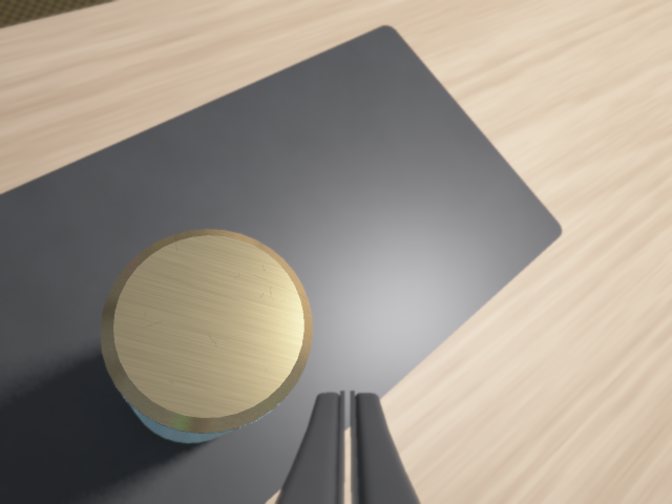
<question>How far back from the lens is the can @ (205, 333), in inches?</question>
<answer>6.2 inches</answer>
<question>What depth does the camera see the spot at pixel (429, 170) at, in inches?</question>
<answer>14.3 inches</answer>
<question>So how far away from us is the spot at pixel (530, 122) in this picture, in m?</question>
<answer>0.413 meters</answer>
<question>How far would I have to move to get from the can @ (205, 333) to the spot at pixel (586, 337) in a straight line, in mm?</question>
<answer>290 millimeters</answer>
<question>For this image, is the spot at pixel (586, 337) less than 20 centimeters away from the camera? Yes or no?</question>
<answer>no</answer>
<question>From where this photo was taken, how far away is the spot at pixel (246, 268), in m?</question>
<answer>0.169 meters</answer>
